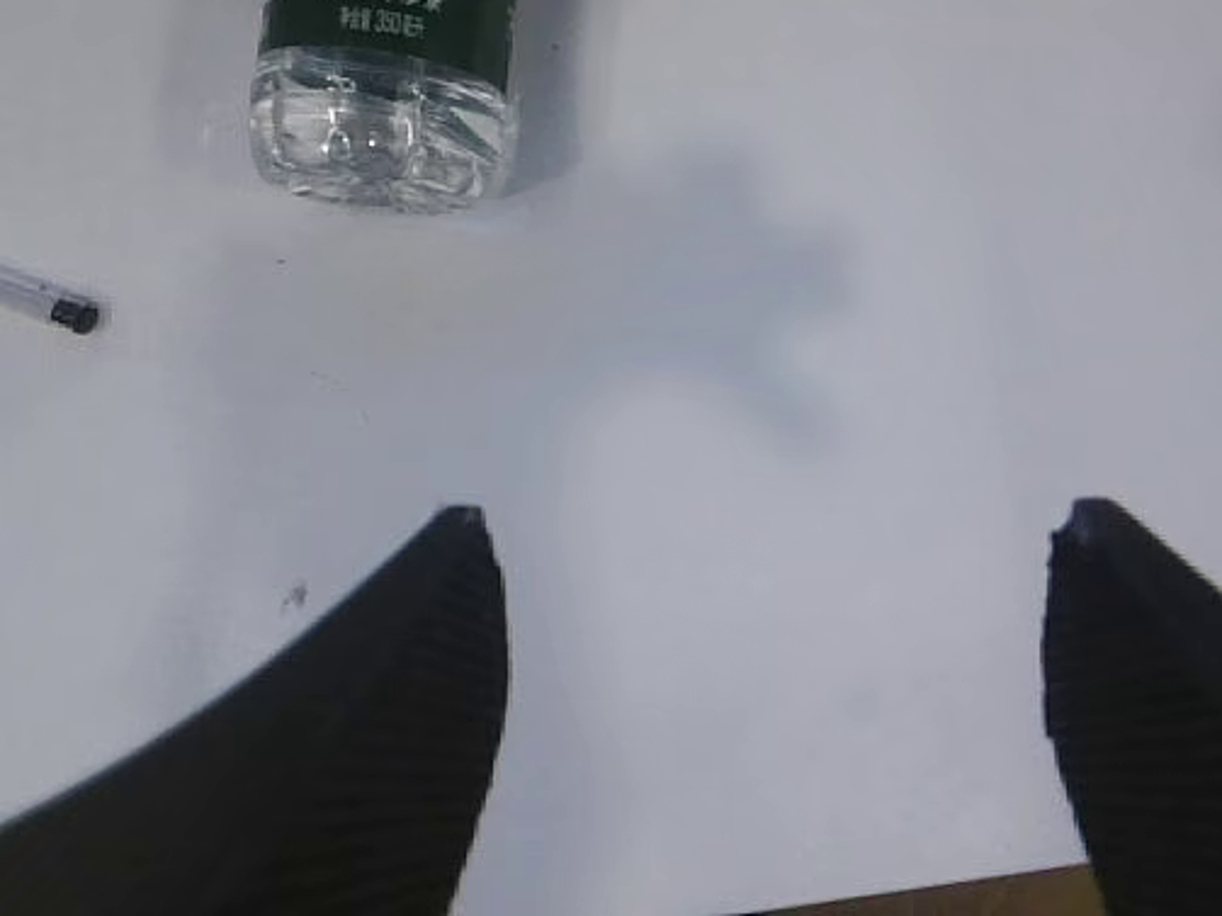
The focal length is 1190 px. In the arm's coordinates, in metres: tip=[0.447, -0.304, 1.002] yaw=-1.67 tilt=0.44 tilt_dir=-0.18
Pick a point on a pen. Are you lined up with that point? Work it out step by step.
Pen: at (30, 295)
Going straight down, the gripper lands at: (727, 390)
Gap right in the image ~ -0.191 m
Gap up in the image ~ 0.028 m
Image right, in the arm's axes = (cos(yaw), sin(yaw)) = (cos(-1.67), sin(-1.67)) = (-0.099, -0.995)
Image up, in the arm's axes = (-sin(yaw), cos(yaw)) = (0.995, -0.099)
Move = gap right * image right + gap up * image up = -0.191 * (-0.099, -0.995) + 0.028 * (0.995, -0.099) = (0.047, 0.187) m
Goal = tip + move = (0.447, -0.304) + (0.047, 0.187) = (0.494, -0.117) m
Length of the move = sqrt(0.047**2 + 0.187**2) = 0.193 m
Lined up (within 0.02 m)? 0.193 >= 0.02, so no
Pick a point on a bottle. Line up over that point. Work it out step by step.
Bottle: at (380, 103)
Going straight down, the gripper lands at: (727, 390)
Gap right in the image ~ -0.085 m
Gap up in the image ~ 0.074 m
Image right, in the arm's axes = (cos(yaw), sin(yaw)) = (cos(-1.67), sin(-1.67)) = (-0.099, -0.995)
Image up, in the arm's axes = (-sin(yaw), cos(yaw)) = (0.995, -0.099)
Move = gap right * image right + gap up * image up = -0.085 * (-0.099, -0.995) + 0.074 * (0.995, -0.099) = (0.082, 0.077) m
Goal = tip + move = (0.447, -0.304) + (0.082, 0.077) = (0.529, -0.227) m
Length of the move = sqrt(0.082**2 + 0.077**2) = 0.112 m
Lined up already (within 0.02 m)? 0.112 >= 0.02, so no
